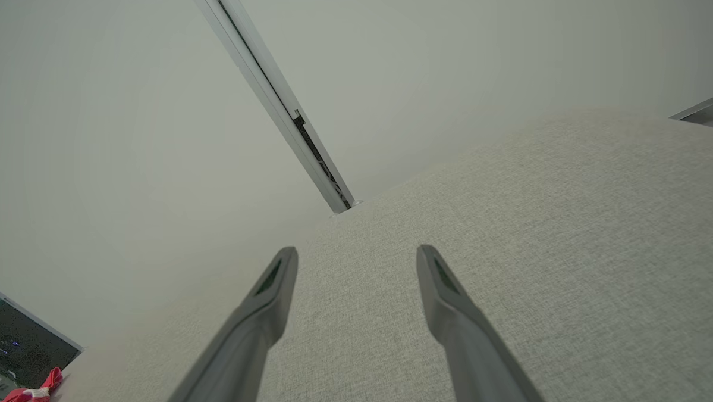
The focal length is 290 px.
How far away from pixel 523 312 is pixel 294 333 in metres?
0.193

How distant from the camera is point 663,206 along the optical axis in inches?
8.43

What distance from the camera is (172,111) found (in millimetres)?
599

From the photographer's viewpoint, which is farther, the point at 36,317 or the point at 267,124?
the point at 36,317

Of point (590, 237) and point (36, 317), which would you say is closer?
point (590, 237)

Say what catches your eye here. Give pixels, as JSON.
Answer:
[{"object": "dark panel", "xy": [13, 330]}]

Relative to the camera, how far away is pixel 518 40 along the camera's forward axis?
0.586m

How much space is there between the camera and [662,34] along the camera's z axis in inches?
23.20

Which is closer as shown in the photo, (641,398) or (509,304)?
(641,398)

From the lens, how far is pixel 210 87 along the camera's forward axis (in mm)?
586

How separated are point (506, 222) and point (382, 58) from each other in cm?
44.5

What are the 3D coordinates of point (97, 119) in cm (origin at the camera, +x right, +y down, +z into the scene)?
(-53.7, -17.0, 59.1)

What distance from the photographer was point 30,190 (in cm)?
63.9

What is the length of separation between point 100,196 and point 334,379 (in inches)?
29.34

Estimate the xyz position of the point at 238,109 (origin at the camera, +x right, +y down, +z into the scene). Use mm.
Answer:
(-246, -189, 610)

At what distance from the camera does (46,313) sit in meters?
0.791

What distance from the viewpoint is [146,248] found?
0.733 metres

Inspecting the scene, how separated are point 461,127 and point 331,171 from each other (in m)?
0.309
